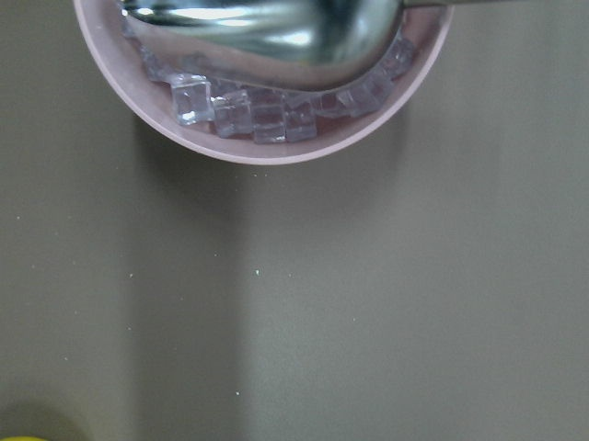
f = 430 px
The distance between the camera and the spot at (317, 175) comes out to 13.1 inches.
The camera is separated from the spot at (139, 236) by 13.3 inches.
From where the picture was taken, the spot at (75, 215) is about 13.3 inches away.
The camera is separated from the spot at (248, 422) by 13.6 inches.
